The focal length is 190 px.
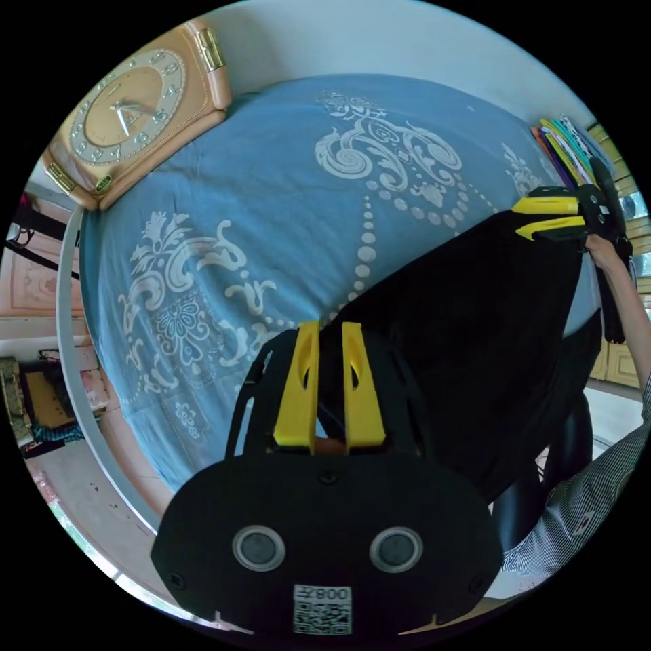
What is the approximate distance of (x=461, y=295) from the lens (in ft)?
0.770

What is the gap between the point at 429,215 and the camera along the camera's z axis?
236 mm

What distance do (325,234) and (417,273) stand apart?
134mm

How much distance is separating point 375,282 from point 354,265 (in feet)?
0.115

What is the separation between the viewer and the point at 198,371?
238 mm

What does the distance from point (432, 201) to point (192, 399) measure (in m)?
0.487

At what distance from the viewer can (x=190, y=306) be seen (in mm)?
234

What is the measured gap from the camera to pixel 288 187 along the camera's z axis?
230 mm

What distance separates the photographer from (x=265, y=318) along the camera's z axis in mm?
237

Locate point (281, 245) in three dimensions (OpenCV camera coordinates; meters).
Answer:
(-0.065, -0.114, 0.234)

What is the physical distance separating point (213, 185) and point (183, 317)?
222 millimetres

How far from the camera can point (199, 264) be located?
9.06 inches

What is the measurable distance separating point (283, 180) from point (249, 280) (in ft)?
0.538

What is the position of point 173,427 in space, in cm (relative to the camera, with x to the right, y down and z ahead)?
(-27.2, 16.7, 23.7)

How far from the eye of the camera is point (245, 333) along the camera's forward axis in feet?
0.777

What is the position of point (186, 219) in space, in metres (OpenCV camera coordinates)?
(-0.234, -0.183, 0.226)

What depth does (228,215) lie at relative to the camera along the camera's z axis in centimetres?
22.9

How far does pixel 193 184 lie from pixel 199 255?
0.515 ft
